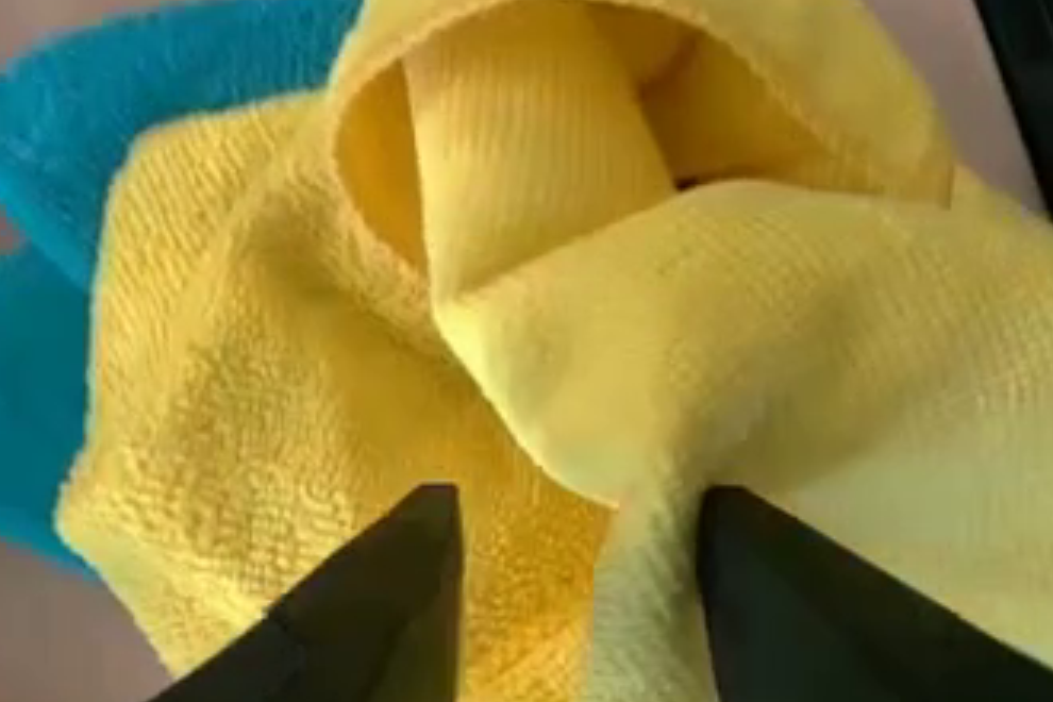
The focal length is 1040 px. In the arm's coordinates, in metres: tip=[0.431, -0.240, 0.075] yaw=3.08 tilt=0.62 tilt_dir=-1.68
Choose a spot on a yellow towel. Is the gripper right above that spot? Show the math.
Yellow towel: at (748, 291)
Going straight down, the gripper lands at: (594, 541)
Offset right in the image: about 0.015 m
Offset up in the image: about 0.025 m
Image right, in the arm's axes = (cos(yaw), sin(yaw)) = (cos(3.08), sin(3.08)) = (-0.998, 0.062)
Image up, in the arm's axes = (-sin(yaw), cos(yaw)) = (-0.062, -0.998)
Move = offset right * image right + offset up * image up = 0.015 * (-0.998, 0.062) + 0.025 * (-0.062, -0.998) = (-0.017, -0.024) m
Target = tip + move = (0.431, -0.240) + (-0.017, -0.024) = (0.414, -0.264) m
Length of the move = sqrt((-0.017)^2 + (-0.024)^2) = 0.029 m
Lined up (within 0.02 m)? 0.029 >= 0.02, so no
